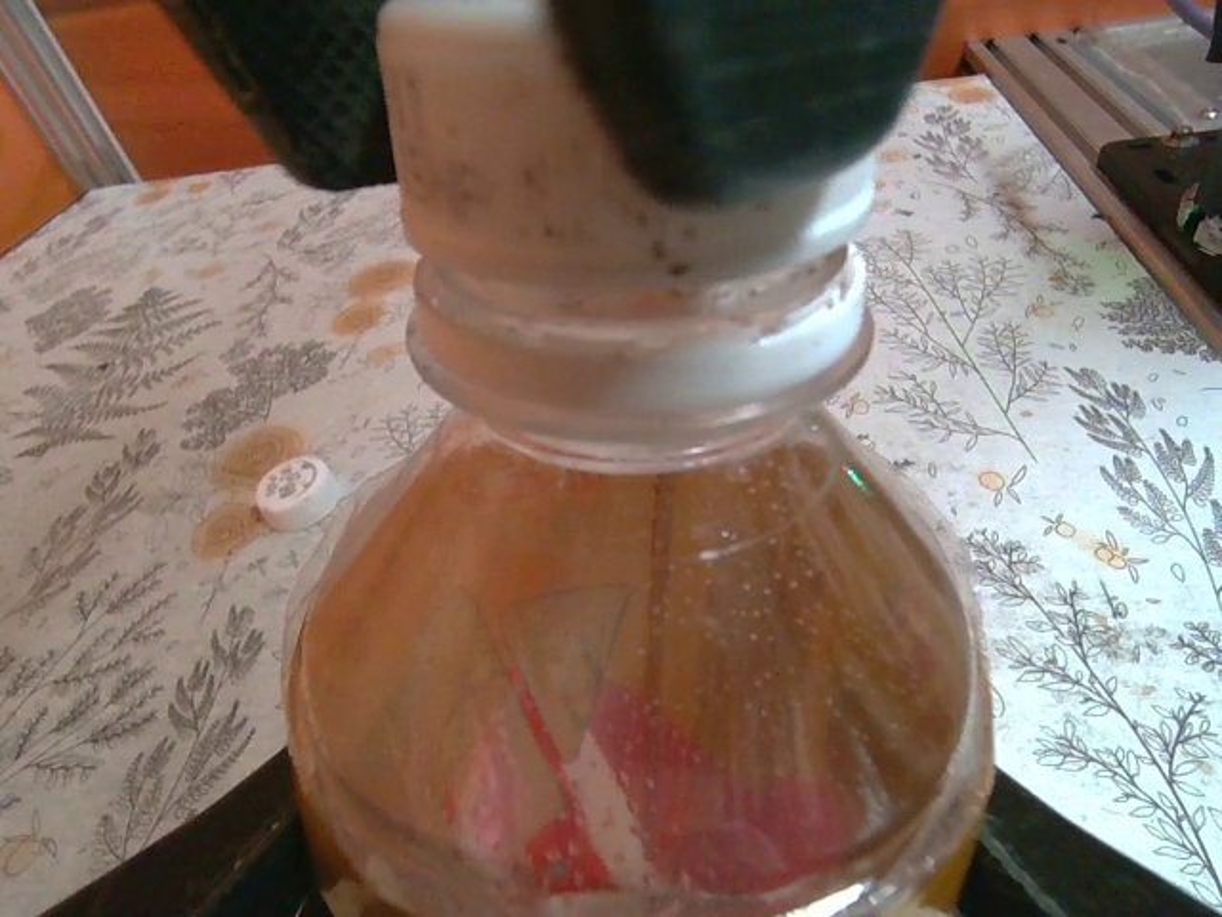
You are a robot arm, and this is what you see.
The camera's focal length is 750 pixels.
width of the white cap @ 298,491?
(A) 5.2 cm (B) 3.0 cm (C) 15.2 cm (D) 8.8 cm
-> B
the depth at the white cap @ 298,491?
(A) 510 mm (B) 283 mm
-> B
